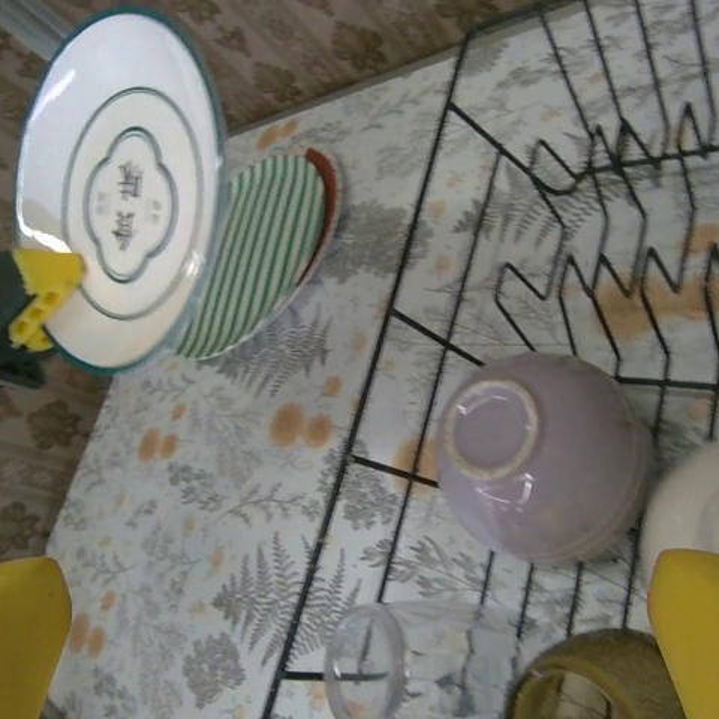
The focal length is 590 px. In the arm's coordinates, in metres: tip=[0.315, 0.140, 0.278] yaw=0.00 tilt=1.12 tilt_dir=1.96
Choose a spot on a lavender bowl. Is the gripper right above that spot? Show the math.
Lavender bowl: pixel (545, 450)
Where the gripper would land: (707, 661)
Gap right in the image: about -0.025 m
Gap up in the image: about 0.084 m
Image right, in the arm's axes = (cos(yaw), sin(yaw)) = (cos(0.00), sin(0.00)) = (1.000, 0.000)
Image up, in the arm's axes = (-sin(yaw), cos(yaw)) = (0.000, 1.000)
Move = gap right * image right + gap up * image up = -0.025 * (1.000, 0.000) + 0.084 * (0.000, 1.000) = (-0.025, 0.084) m
Target = tip + move = (0.315, 0.140) + (-0.025, 0.084) = (0.290, 0.224) m
Distance to move = sqrt((-0.025)^2 + 0.084^2) = 0.088 m
Lined up (within 0.02 m)? 0.088 >= 0.02, so no
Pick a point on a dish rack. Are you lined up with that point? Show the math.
Dish rack: pixel (712, 119)
Where the gripper would land: (707, 661)
Gap right in the image: about 0.096 m
Gap up in the image: about 0.300 m
Image right, in the arm's axes = (cos(yaw), sin(yaw)) = (cos(0.00), sin(0.00)) = (1.000, 0.000)
Image up, in the arm's axes = (-sin(yaw), cos(yaw)) = (0.000, 1.000)
Move = gap right * image right + gap up * image up = 0.096 * (1.000, 0.000) + 0.300 * (0.000, 1.000) = (0.096, 0.300) m
Target = tip + move = (0.315, 0.140) + (0.096, 0.300) = (0.411, 0.440) m
Distance to move = sqrt(0.096^2 + 0.300^2) = 0.315 m
Lined up (within 0.02 m)? 0.315 >= 0.02, so no
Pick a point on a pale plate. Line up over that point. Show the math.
Pale plate: pixel (119, 187)
Where the gripper would land: (707, 661)
Gap right in the image: about -0.196 m
Gap up in the image: about 0.250 m
Image right, in the arm's axes = (cos(yaw), sin(yaw)) = (cos(0.00), sin(0.00)) = (1.000, 0.000)
Image up, in the arm's axes = (-sin(yaw), cos(yaw)) = (0.000, 1.000)
Move = gap right * image right + gap up * image up = -0.196 * (1.000, 0.000) + 0.250 * (0.000, 1.000) = (-0.196, 0.250) m
Target = tip + move = (0.315, 0.140) + (-0.196, 0.250) = (0.119, 0.390) m
Distance to move = sqrt((-0.196)^2 + 0.250^2) = 0.318 m
Lined up already (within 0.02 m)? 0.318 >= 0.02, so no
